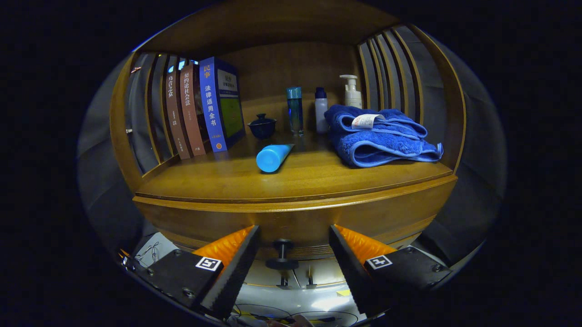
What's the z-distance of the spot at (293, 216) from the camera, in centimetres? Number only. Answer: 12.3
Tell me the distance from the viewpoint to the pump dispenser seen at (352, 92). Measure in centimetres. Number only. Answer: 32.3
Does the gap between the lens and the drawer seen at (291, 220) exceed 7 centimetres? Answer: yep
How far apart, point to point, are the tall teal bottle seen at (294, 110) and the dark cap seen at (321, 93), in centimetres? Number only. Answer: 8.8
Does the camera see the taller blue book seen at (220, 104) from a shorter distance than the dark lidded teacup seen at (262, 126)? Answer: yep
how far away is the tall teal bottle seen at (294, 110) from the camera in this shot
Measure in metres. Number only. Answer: 0.345
